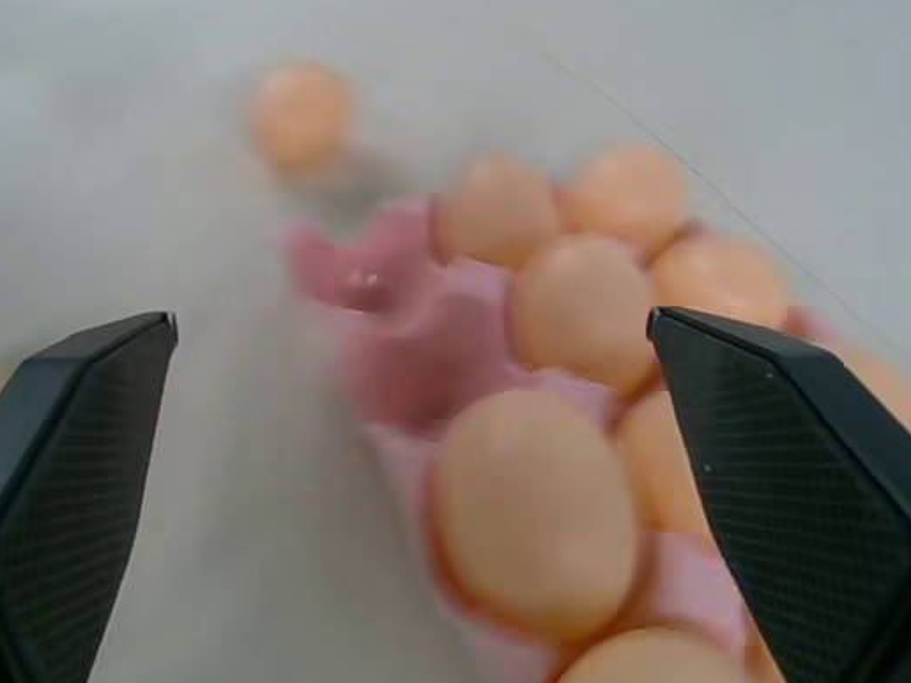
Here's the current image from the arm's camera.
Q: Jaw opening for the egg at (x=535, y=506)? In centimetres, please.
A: 3.9 centimetres
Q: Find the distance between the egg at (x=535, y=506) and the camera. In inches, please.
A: 5.2 inches
